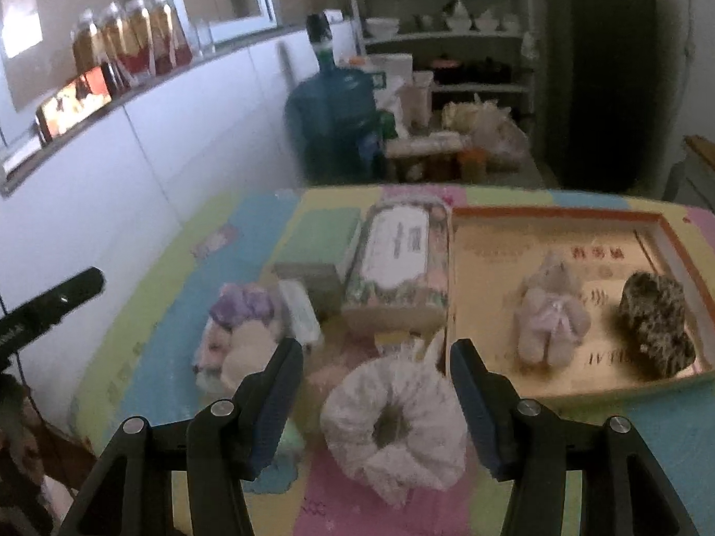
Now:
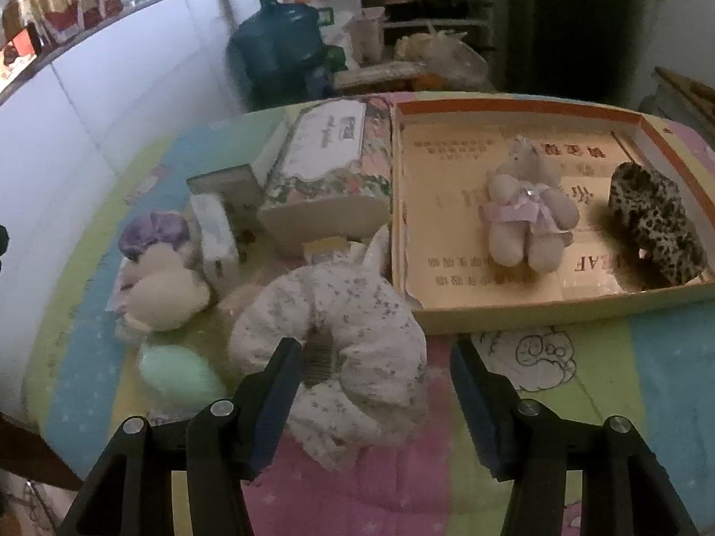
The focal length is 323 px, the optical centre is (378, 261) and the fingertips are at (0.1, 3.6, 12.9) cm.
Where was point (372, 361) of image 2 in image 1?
[431, 432]
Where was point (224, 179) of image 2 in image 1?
[311, 272]
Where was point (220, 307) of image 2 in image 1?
[308, 380]
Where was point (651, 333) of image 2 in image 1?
[643, 414]
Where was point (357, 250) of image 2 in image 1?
[419, 345]
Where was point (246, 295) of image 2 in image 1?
[333, 374]
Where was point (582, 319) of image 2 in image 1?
[586, 403]
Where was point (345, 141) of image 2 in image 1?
[413, 254]
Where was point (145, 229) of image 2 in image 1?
[238, 304]
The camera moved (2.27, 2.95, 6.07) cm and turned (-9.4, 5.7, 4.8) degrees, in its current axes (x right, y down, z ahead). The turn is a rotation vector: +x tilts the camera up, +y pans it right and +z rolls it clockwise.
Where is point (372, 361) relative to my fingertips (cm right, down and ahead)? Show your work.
In image 1: (431, 432)
Lens distortion: too large to triangulate
Depth ≈ 12.6 cm
Right of the camera = (x − centre x) × depth / focal length = (372 − 378) × 12.6 / 323 = -0.2 cm
Down from the camera = (y − centre y) × depth / focal length = (361 − 261) × 12.6 / 323 = 3.9 cm
Offset = (right, down, depth) − fingertips = (-0.2, 3.9, 12.6) − (0.1, 3.6, 12.9) = (-0.3, 0.3, -0.3) cm
Between the fingers? yes
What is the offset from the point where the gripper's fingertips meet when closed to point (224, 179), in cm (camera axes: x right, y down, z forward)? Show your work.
In image 1: (311, 272)
Lens distortion: too large to triangulate
Depth ≈ 21.0 cm
Right of the camera ≈ -11.2 cm
Down from the camera ≈ -5.9 cm
Offset = (right, down, depth) − fingertips = (-11.2, -5.9, 21.0) − (0.1, 3.6, 12.9) = (-11.3, -9.5, 8.1) cm
Between the fingers? no
